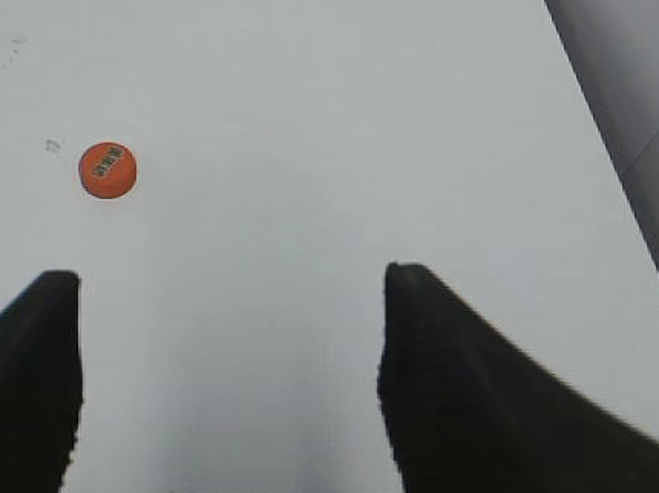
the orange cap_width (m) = 0.03
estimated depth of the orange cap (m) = 0.38
